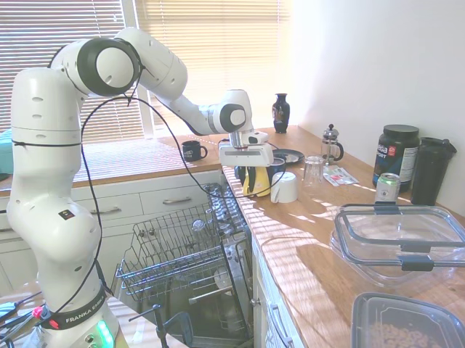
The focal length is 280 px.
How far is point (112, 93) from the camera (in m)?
0.529
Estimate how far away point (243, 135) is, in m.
0.917
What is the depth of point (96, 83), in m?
0.504
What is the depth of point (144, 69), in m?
0.617
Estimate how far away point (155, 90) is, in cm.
67.5
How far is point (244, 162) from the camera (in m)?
0.972
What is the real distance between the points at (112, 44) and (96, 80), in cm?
7.1
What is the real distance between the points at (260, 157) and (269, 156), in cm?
2.9
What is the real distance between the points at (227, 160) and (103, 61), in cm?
57.6
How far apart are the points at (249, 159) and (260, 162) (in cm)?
4.2
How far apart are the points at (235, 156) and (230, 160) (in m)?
0.027
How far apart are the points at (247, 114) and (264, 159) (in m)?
0.156
